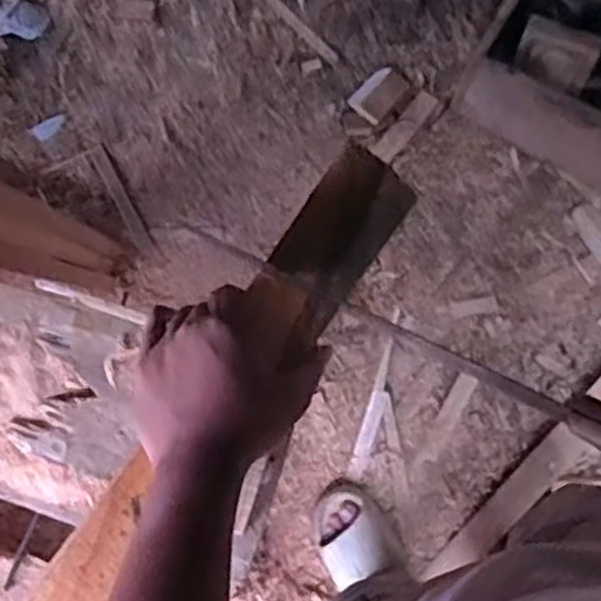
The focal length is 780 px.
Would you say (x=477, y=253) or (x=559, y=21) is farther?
(x=477, y=253)

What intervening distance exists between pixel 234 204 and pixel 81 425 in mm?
807

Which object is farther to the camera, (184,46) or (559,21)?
(184,46)

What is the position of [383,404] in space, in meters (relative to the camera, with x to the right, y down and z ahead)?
(0.140, 0.175, 1.312)

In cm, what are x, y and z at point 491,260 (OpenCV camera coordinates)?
(32.9, -6.9, 134.0)

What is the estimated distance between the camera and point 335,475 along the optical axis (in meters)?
1.318

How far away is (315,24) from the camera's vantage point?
1405 millimetres

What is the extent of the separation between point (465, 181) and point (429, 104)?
149mm

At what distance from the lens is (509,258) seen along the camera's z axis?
1336mm

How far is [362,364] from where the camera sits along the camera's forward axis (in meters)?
1.305

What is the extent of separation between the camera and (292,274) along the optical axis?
0.563 m

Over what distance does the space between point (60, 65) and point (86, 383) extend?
975mm

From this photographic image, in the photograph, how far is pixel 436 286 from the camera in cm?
133.6

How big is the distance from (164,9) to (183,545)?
1196 mm

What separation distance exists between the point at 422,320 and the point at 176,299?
16.43 inches

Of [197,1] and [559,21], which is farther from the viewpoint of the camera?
[197,1]

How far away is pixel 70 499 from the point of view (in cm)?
58.8

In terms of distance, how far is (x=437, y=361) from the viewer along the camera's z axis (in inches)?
51.72

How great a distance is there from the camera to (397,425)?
131.6 centimetres

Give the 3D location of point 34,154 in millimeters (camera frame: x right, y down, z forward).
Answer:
(-470, -259, 1368)

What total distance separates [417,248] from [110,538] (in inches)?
36.01
